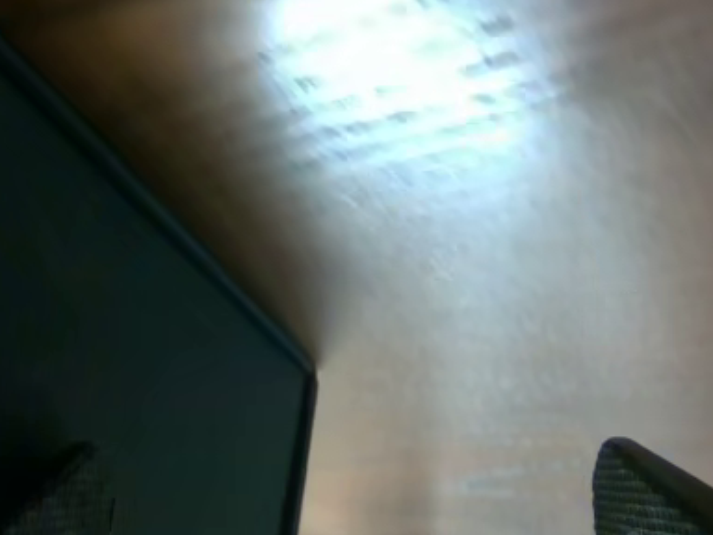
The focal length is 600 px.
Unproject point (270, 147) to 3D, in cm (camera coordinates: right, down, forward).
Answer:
(-1.6, -2.2, 10.9)

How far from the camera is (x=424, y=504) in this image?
29.6 cm

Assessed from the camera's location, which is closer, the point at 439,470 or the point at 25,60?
the point at 25,60

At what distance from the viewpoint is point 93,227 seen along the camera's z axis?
4.28 inches

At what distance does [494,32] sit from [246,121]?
44 mm

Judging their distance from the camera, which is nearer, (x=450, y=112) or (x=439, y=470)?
(x=450, y=112)

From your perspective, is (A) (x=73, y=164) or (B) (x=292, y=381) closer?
(A) (x=73, y=164)

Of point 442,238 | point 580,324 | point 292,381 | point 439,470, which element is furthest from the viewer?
point 439,470

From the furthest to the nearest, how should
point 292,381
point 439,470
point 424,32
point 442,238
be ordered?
point 439,470 → point 292,381 → point 442,238 → point 424,32

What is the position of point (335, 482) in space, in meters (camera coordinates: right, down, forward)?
(-0.010, 0.100, 0.280)

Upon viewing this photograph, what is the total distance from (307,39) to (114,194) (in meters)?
0.05

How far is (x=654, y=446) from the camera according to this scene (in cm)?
20.4

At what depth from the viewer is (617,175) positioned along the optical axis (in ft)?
0.35

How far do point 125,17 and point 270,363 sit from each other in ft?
0.31

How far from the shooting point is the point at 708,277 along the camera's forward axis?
0.13 meters

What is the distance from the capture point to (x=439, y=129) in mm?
102

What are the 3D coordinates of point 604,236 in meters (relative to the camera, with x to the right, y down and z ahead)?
(0.049, -0.006, 0.120)

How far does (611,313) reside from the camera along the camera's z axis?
141mm

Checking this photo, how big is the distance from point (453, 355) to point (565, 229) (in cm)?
5.9

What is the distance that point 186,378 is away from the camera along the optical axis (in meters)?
0.13

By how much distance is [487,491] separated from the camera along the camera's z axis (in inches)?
10.49

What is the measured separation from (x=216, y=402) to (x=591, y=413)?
11.7 cm

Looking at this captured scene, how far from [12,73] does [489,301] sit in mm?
107
